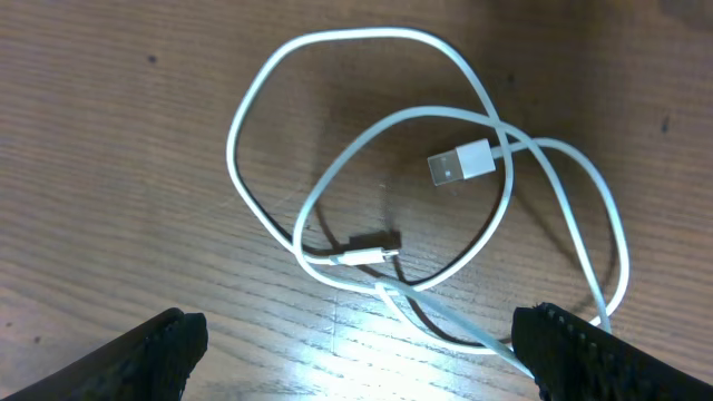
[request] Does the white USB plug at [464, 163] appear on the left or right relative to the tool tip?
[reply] Looks like right.
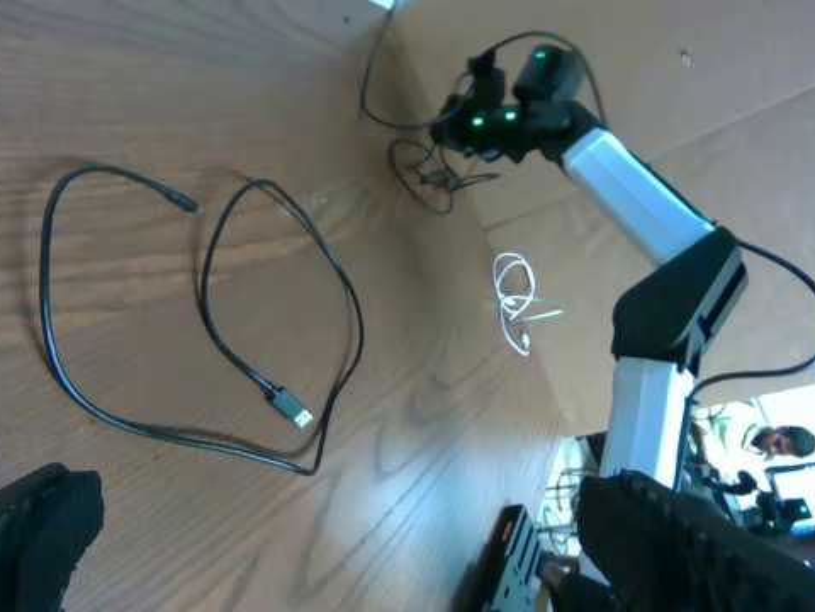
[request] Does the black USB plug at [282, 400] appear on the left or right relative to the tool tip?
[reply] Looks like left.
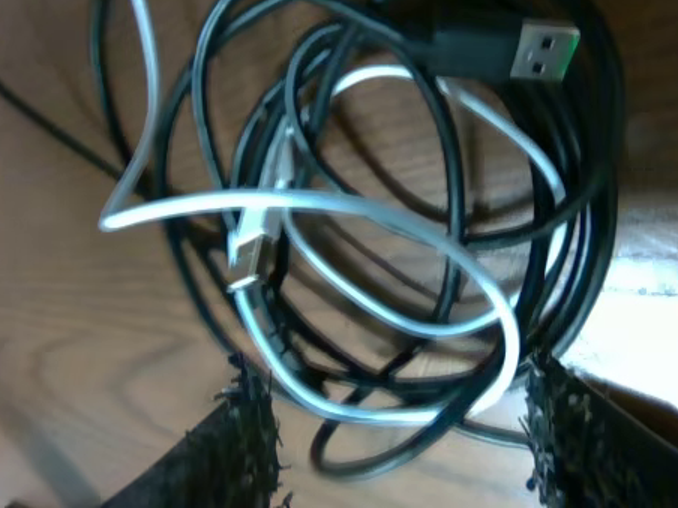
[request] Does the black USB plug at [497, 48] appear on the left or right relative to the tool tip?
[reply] Looks like right.
